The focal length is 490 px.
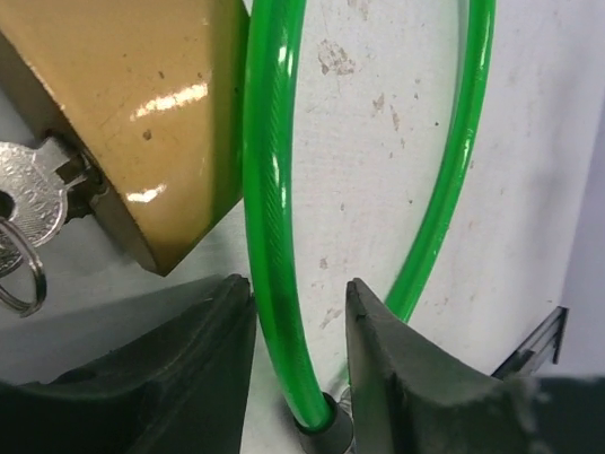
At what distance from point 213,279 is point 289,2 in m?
0.078

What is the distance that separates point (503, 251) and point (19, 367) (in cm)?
37.3

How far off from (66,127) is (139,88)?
0.015 metres

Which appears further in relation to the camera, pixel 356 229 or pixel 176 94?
pixel 356 229

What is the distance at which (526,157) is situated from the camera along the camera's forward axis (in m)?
0.396

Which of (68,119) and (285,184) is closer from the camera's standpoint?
(68,119)

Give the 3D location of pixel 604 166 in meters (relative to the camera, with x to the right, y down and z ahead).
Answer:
(0.447, -0.089, 0.709)

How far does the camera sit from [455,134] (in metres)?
0.247

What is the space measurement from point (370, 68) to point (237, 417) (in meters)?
0.133

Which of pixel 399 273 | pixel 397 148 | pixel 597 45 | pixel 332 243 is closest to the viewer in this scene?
pixel 332 243

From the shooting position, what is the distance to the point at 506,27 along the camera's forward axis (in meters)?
0.298

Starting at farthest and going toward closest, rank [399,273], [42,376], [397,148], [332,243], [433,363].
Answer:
[399,273] > [397,148] > [332,243] > [42,376] > [433,363]

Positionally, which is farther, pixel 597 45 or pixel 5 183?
pixel 597 45

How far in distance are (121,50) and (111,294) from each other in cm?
5.8

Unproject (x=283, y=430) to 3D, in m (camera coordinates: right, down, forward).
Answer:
(-0.007, 0.080, 0.191)

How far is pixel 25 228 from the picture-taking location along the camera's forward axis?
0.089m

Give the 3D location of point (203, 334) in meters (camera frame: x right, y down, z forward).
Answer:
(-0.019, 0.021, 0.097)

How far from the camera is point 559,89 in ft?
1.432

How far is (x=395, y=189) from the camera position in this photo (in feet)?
0.733

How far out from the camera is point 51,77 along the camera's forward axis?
0.265ft

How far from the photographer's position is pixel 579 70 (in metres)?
0.489

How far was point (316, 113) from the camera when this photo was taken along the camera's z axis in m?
0.167

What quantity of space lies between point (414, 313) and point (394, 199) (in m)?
0.081
